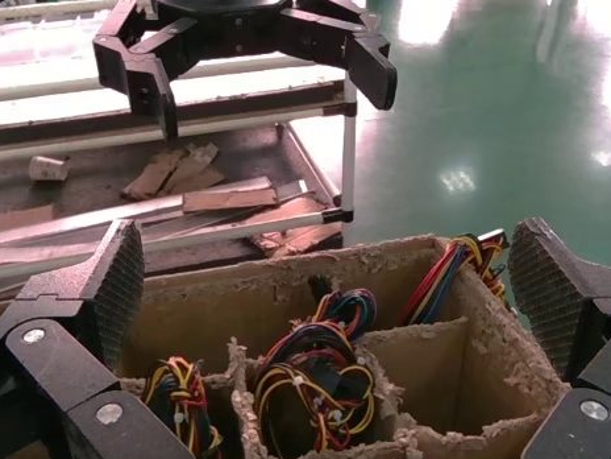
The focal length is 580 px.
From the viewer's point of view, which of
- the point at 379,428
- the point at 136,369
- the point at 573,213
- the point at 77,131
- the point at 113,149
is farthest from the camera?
the point at 573,213

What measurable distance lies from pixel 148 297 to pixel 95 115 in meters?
0.711

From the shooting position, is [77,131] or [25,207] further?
[25,207]

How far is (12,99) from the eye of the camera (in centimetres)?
101.4

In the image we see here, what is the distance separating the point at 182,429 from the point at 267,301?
14.4 centimetres

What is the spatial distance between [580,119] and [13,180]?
246.2cm

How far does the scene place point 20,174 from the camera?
1.629 metres

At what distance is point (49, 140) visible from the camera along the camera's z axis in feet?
3.440

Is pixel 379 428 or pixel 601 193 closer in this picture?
pixel 379 428

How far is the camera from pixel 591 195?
2.228m

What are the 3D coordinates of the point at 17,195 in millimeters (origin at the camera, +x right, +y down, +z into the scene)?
(-790, -93, 1539)

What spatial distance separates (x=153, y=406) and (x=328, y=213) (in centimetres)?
111.2

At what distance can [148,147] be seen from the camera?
1759 mm

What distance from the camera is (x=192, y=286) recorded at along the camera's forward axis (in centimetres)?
45.8

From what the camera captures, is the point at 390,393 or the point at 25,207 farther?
the point at 25,207

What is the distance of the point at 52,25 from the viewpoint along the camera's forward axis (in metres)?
1.415

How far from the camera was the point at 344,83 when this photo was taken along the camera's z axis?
118.5cm

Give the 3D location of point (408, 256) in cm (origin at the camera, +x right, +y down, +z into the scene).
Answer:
(8.7, 2.2, 49.5)

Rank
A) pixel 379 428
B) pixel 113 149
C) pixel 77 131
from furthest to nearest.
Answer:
1. pixel 113 149
2. pixel 77 131
3. pixel 379 428

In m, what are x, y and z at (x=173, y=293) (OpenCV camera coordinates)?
(-0.106, 0.050, 0.456)

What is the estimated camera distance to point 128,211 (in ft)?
4.739

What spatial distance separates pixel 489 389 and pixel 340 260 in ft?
0.487

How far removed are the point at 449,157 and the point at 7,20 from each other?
1.752 meters
